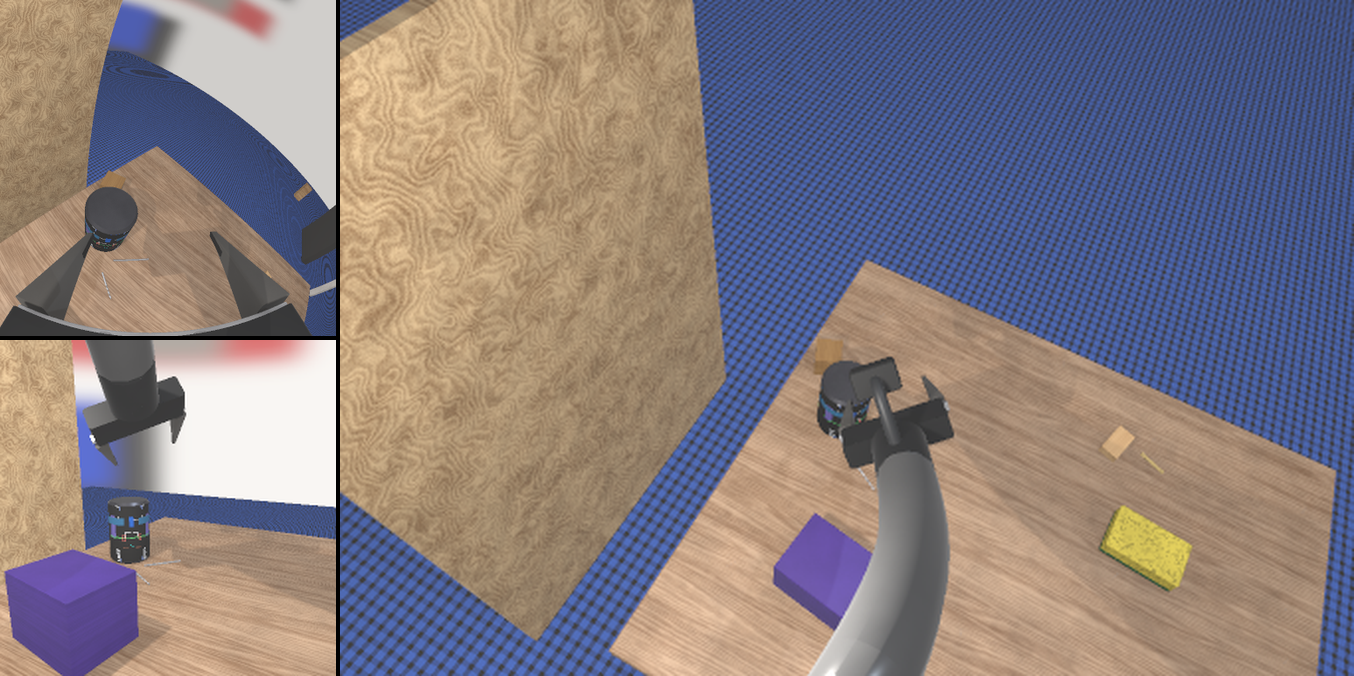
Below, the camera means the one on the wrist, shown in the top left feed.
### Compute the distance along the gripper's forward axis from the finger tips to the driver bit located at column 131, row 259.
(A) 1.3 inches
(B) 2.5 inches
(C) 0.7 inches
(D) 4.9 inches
D

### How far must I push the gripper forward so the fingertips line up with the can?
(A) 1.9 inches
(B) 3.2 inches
B

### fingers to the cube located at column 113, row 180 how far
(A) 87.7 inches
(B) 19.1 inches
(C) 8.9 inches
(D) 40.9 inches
C

